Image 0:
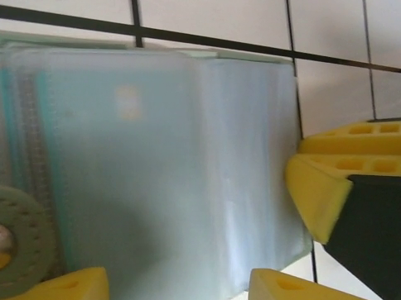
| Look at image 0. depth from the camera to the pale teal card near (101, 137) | 0.100 m |
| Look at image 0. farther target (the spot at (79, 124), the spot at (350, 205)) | the spot at (350, 205) |
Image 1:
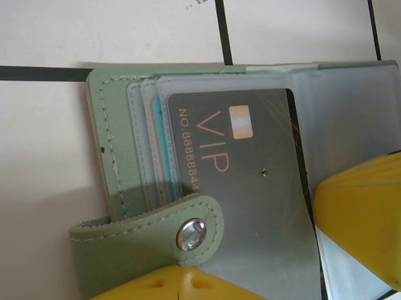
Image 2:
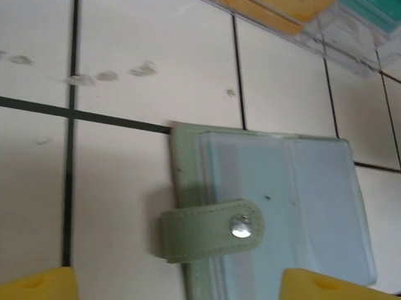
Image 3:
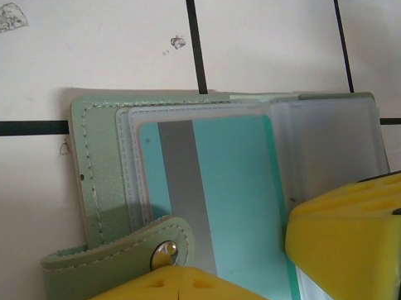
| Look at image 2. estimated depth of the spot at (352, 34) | 0.295 m |
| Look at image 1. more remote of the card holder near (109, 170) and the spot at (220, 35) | the spot at (220, 35) |
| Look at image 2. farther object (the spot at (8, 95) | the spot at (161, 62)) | the spot at (161, 62) |
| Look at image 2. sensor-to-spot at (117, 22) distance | 0.157 m |
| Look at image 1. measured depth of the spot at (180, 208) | 0.084 m |
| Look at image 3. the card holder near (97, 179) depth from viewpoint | 0.087 m |
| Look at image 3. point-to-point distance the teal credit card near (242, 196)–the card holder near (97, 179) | 0.050 m |
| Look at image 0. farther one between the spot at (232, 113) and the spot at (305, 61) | the spot at (305, 61) |
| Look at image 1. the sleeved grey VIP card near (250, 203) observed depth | 0.108 m |
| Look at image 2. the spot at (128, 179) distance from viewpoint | 0.139 m |
